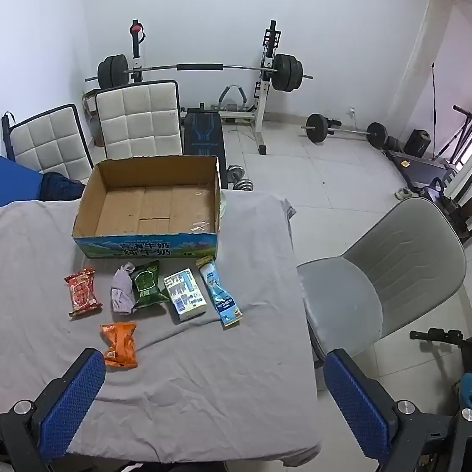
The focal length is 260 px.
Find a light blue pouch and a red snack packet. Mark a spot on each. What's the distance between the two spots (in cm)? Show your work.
Light blue pouch: pixel (219, 298), depth ≈ 55.8 cm
Red snack packet: pixel (81, 293), depth ≈ 53.6 cm
Offset in the image plane ≈ 31.1 cm
Depth offset = 55.8 - 53.6 = 2.2 cm
Total distance = √(offset in the image plane² + depth offset²) = √(31.1² + 2.2²) = 31.2 cm
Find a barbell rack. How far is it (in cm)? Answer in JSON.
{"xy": [200, 67], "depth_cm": 141.1}
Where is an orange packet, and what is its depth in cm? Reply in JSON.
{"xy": [119, 345], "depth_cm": 47.5}
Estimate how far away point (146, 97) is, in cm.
94.8
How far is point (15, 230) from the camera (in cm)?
62.3
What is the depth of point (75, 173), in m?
1.105
